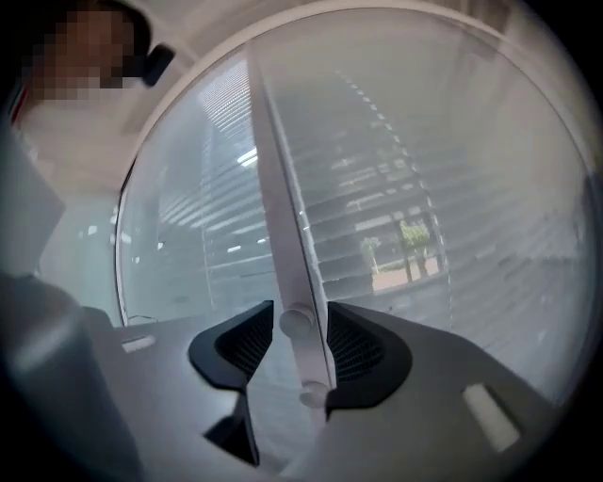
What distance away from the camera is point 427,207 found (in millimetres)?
111

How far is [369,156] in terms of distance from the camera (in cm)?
13.3

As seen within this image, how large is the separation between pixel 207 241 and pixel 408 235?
25.9 centimetres

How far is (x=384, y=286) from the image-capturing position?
0.385 ft

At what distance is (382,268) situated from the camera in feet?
0.392

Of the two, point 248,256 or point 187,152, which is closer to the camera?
point 248,256

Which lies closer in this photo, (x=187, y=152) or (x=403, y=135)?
(x=403, y=135)

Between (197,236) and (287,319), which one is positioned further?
(197,236)

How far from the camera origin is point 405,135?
121 millimetres

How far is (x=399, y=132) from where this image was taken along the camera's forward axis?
124 mm

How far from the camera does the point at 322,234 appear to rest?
0.455ft

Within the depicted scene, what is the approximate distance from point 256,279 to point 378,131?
0.751ft

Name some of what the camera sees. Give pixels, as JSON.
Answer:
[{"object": "white frame post", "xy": [282, 235]}]

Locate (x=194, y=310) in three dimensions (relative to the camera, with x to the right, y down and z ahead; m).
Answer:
(-0.183, 0.125, 0.193)

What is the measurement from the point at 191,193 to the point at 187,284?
167mm

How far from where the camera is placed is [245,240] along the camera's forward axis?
17.5 centimetres

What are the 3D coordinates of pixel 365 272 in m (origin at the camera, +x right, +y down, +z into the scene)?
(0.058, 0.033, 0.123)

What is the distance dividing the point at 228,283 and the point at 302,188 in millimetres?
157
